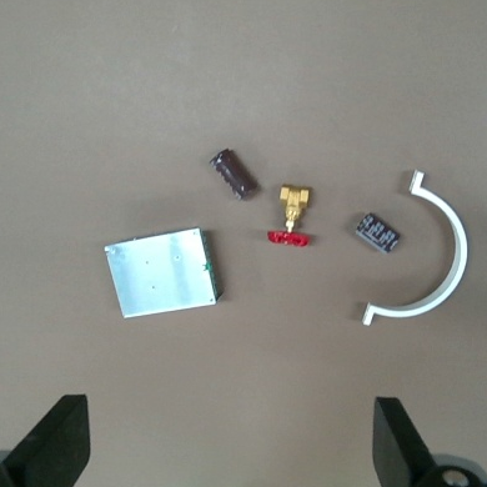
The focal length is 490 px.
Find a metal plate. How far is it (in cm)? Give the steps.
Location: (161, 272)
Opposite edges: (114, 282), (212, 264)
Apparent size = √((212 - 114)² + (282 - 264)²) = 100 px
Physical size ≈ 13.4 cm
Depth = focal length · physical size / apparent size = 490 · 13.4 / 100 = 65.7 cm
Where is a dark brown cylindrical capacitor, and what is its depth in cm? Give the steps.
Location: (225, 161)
Opposite edges: (219, 154), (250, 194)
Apparent size = √((250 - 219)² + (194 - 154)²) = 51 px
Physical size ≈ 6.2 cm
Depth = focal length · physical size / apparent size = 490 · 6.2 / 51 = 59.6 cm
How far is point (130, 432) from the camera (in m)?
0.72
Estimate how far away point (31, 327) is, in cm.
70.6
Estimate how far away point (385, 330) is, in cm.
63.0
